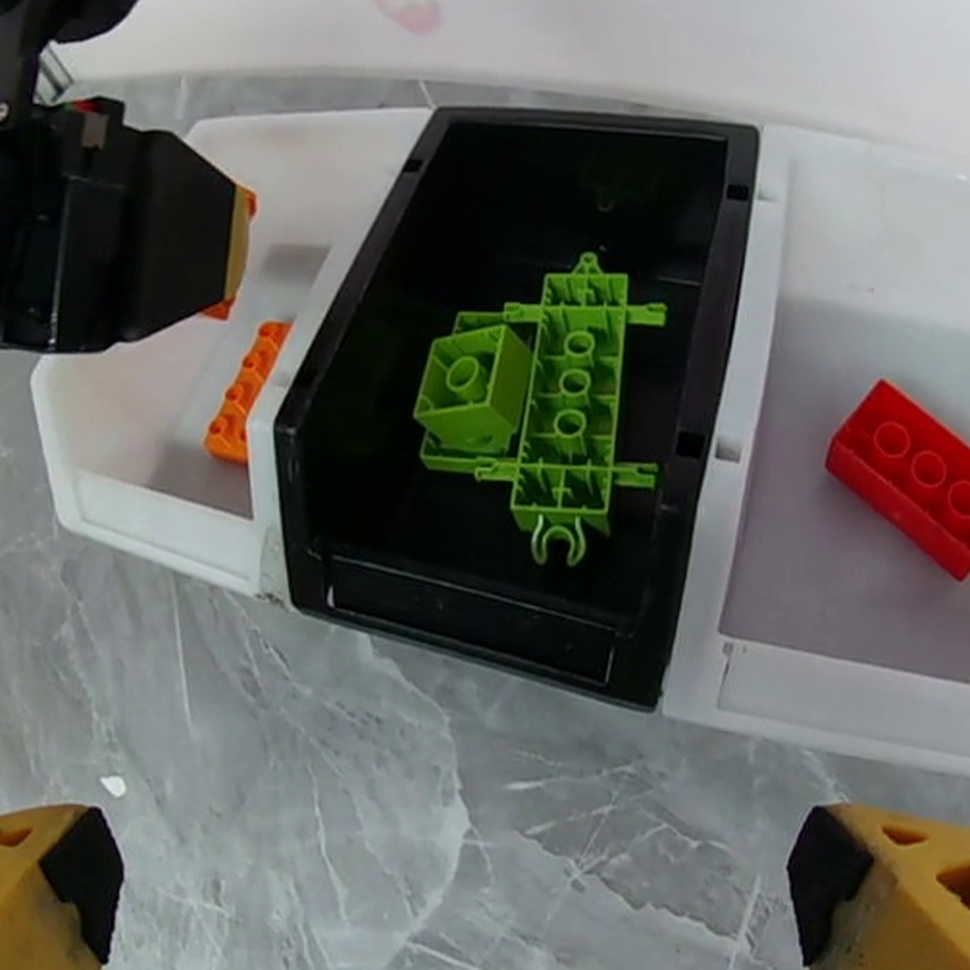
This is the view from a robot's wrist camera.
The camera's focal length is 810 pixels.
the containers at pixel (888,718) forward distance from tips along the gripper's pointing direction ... 7.3 cm
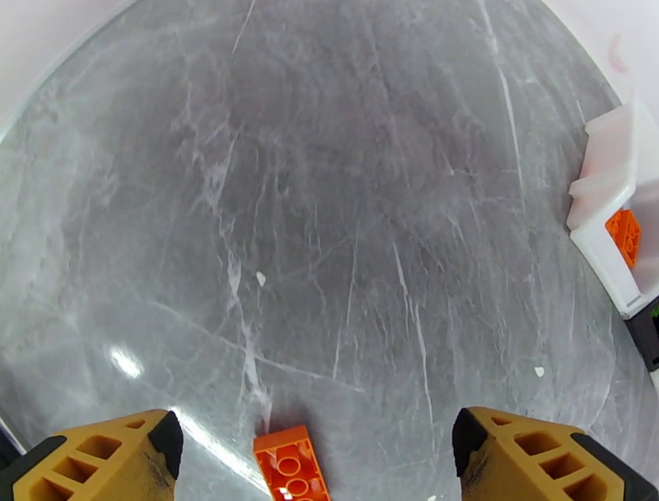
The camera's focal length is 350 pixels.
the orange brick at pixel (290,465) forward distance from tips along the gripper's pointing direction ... 3.6 cm
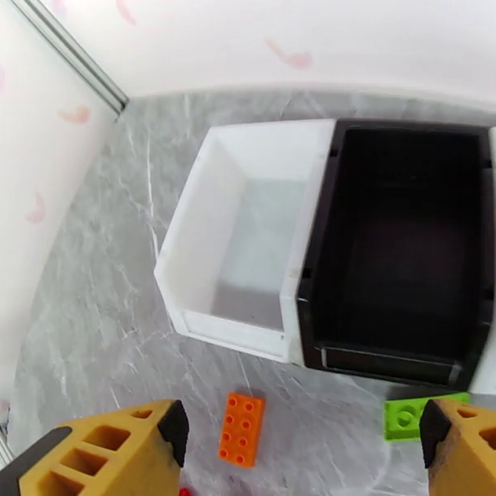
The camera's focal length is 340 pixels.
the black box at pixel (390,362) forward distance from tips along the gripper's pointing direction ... 9.4 cm
